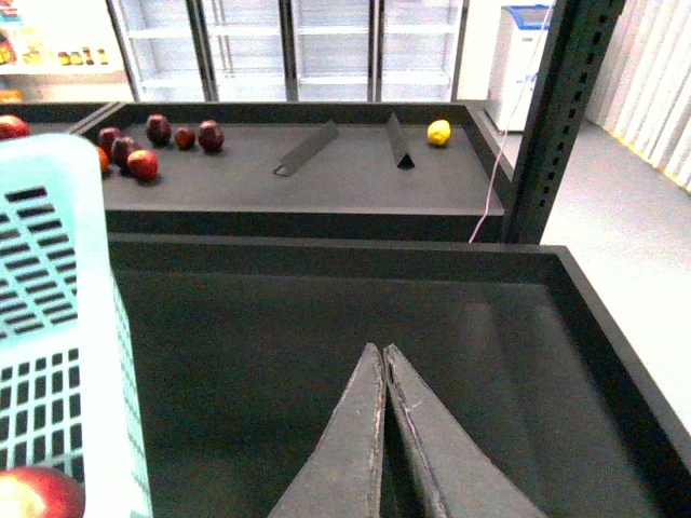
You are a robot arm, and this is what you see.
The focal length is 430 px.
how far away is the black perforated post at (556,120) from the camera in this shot It's roughly 62.2 cm from the lens.
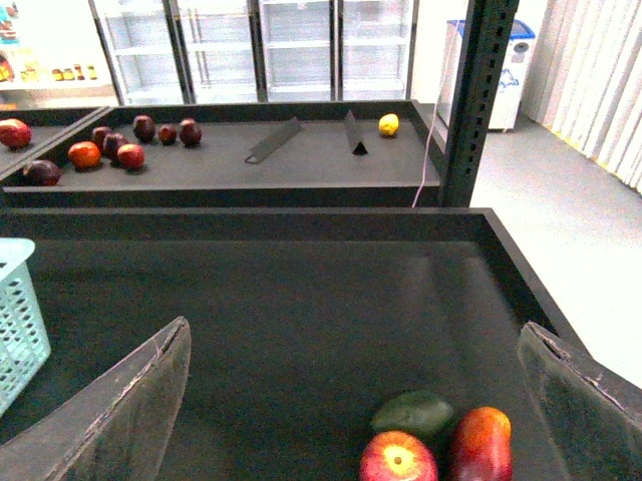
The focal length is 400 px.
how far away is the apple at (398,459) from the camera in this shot It's roughly 40.5 cm from the lens.
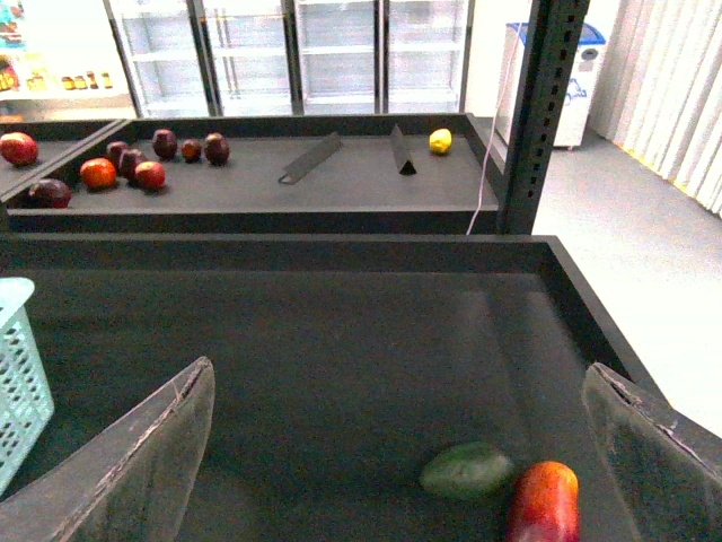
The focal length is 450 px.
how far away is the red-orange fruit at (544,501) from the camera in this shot It's roughly 42.1 cm from the lens.
